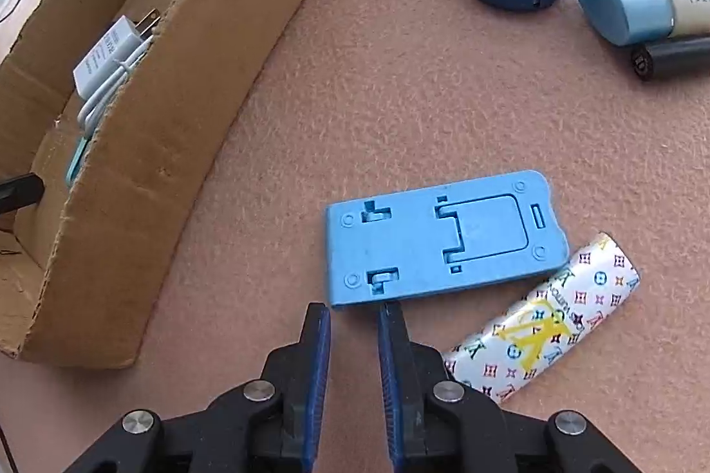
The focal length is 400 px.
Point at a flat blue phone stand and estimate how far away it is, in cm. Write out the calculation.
Location: (445, 242)
Opposite edges: (326, 258), (557, 219)
Size in pixels = √((557 - 326)² + (258 - 219)²) = 234 px
True size ≈ 7.3 cm
Depth = focal length · true size / size in pixels = 400 · 7.3 / 234 = 12.5 cm
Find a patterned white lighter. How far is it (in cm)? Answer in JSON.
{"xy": [545, 319], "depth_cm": 10.5}
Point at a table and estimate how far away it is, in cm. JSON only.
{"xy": [416, 100], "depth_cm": 14.7}
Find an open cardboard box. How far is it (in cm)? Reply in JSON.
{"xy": [197, 74], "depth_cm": 12.7}
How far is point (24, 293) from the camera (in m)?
0.144
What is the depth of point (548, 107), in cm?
13.2
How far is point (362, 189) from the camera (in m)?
0.143
